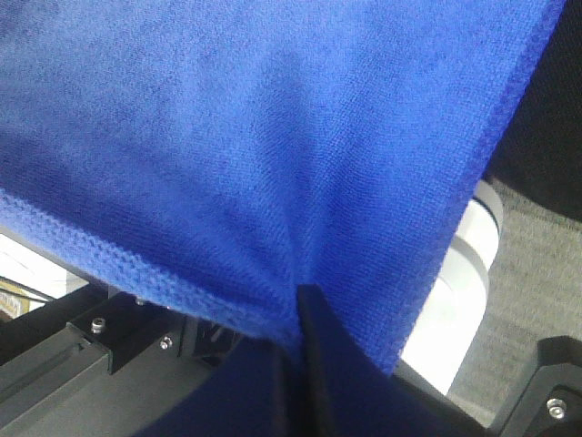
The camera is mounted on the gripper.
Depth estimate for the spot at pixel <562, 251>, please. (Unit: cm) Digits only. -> 95.1
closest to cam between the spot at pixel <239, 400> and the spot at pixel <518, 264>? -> spot at pixel <239, 400>
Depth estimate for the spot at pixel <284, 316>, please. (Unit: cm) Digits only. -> 9.9
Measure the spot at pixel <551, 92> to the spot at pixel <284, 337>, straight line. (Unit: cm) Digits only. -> 20.1
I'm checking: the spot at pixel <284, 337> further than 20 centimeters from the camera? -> No.
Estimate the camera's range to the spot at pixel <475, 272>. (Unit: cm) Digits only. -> 47.7
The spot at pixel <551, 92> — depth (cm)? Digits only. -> 22.4
